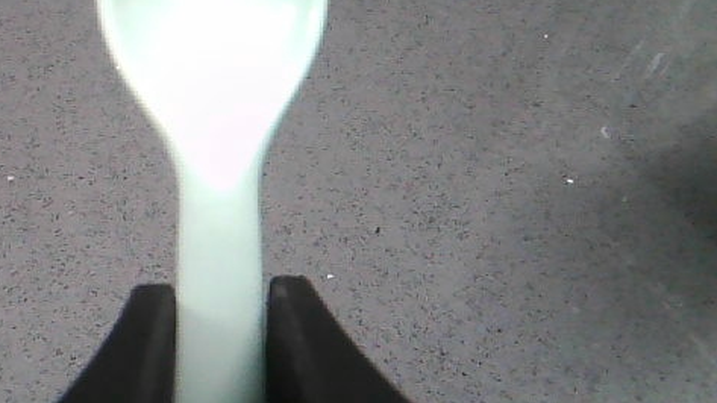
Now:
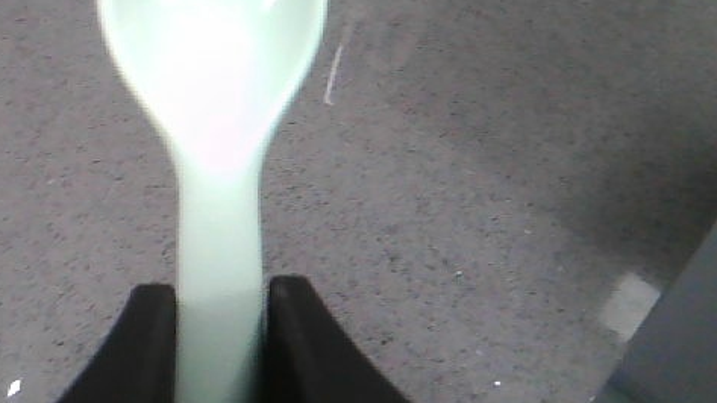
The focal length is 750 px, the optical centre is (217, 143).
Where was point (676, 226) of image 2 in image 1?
out of view
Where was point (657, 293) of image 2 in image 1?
out of view
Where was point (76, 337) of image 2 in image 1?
[429, 215]
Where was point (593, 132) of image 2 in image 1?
out of view
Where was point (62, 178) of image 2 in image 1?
[423, 95]
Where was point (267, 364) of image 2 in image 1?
on the gripper
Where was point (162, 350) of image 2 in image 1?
on the gripper
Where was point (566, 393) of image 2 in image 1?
out of view
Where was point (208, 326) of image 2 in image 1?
moved
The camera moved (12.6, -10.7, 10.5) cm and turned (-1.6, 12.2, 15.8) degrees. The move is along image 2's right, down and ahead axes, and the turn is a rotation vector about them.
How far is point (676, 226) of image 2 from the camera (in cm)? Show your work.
Same point in image 1: out of view, so can't triangulate
Estimated depth ≈ 54.1 cm
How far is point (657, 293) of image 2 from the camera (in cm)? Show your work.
Same point in image 1: out of view, so can't triangulate
Estimated depth ≈ 50.3 cm
